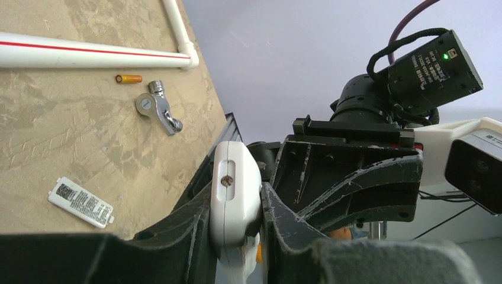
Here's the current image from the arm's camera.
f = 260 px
Question: How broad is the white battery cover?
Options: 0.167 meters | 0.044 meters | 0.023 meters | 0.086 meters
Answer: 0.023 meters

Question: How far from the camera would you say the metal fitting is?
Options: 0.338 meters | 0.164 meters | 0.079 meters
Answer: 0.338 meters

Question: From end to end, how long is the white battery cover?
Options: 0.059 meters | 0.189 meters | 0.087 meters | 0.128 meters
Answer: 0.059 meters

Question: How far off is the remote from whoever took this picture?
Options: 0.046 meters | 0.021 meters | 0.098 meters | 0.210 meters
Answer: 0.098 meters

